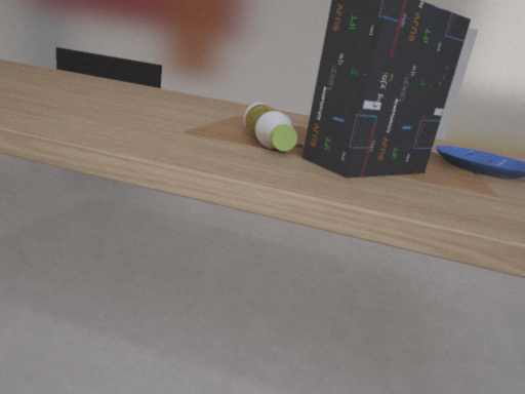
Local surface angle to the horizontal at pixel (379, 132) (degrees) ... 90
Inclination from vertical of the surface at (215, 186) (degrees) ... 0
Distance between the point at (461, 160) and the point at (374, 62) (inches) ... 10.0
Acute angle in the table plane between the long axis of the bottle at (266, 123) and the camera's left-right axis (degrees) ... 76
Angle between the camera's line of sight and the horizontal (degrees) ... 19
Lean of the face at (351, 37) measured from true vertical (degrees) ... 0
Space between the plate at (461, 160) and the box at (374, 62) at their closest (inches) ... 3.4
